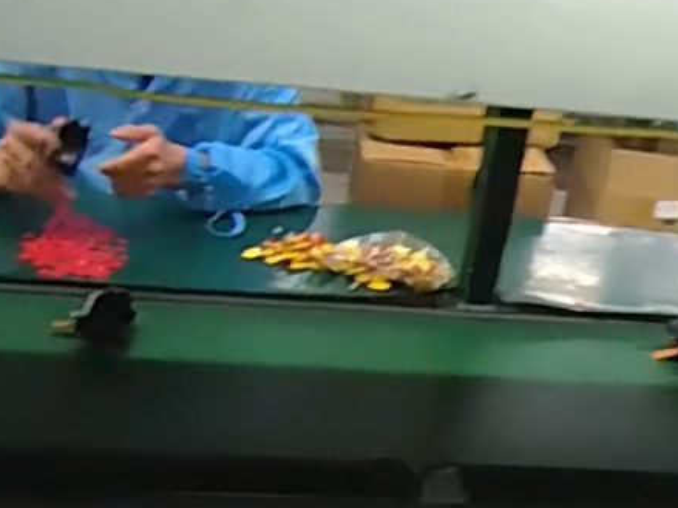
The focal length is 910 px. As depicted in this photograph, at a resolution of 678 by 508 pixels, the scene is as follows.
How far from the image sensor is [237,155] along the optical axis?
1.288m

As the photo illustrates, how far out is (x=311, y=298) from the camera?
109.8cm

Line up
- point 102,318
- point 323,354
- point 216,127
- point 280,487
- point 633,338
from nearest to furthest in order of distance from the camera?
point 280,487 → point 102,318 → point 633,338 → point 323,354 → point 216,127

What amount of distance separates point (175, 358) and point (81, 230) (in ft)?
0.911

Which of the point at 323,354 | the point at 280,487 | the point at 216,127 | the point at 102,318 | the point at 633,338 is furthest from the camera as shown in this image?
the point at 216,127

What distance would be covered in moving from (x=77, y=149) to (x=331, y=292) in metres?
0.366

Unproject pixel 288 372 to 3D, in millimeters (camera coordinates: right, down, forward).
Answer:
(-64, 149, 1147)

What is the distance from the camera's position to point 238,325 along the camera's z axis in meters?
1.076

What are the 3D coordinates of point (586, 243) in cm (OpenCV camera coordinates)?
(37.2, -1.6, 137.4)

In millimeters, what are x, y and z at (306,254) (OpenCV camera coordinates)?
(-41, 0, 1169)

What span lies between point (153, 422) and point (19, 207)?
39.3 centimetres

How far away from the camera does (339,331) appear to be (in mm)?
1131

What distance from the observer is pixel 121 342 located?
0.966 m

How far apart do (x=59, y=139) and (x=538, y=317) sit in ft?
2.006

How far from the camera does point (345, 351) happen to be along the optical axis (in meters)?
1.152

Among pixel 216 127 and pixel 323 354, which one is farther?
pixel 216 127

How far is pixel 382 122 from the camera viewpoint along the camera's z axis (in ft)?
4.809

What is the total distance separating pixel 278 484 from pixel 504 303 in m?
0.389

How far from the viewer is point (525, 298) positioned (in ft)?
3.681

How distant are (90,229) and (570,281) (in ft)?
2.088

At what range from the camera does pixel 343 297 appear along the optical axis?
3.611 feet

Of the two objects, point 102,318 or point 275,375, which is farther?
point 275,375

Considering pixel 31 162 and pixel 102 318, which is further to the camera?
pixel 31 162
